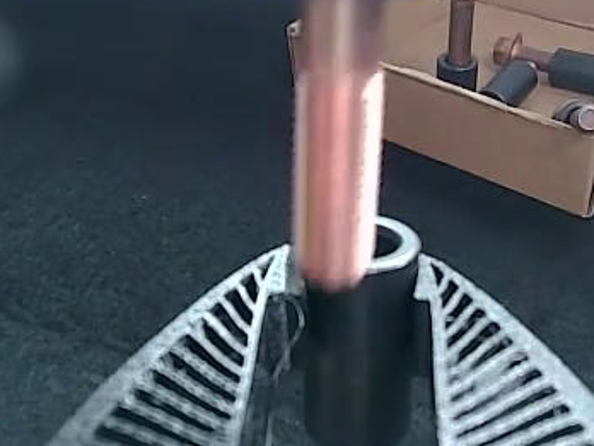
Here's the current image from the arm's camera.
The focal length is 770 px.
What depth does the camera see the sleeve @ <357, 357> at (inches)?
4.9 inches.

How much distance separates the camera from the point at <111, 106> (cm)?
39.5 centimeters.

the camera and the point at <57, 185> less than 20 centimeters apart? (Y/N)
N.

